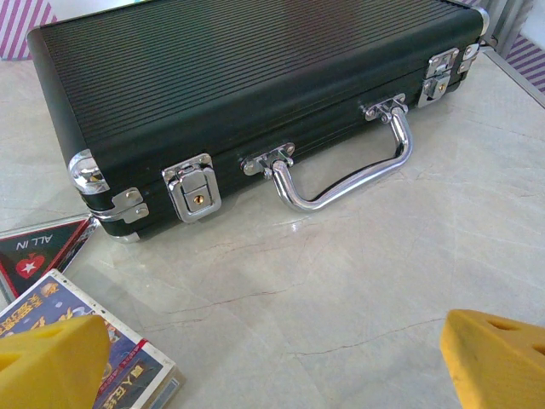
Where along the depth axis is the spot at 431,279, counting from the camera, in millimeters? 177 millimeters
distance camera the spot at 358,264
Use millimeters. 185 millimeters
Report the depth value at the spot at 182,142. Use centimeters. 16.8 centimeters
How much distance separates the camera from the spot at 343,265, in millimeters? 186 millimeters
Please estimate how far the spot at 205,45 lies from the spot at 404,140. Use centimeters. 15.1 centimeters
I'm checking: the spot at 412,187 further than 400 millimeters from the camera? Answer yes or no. no
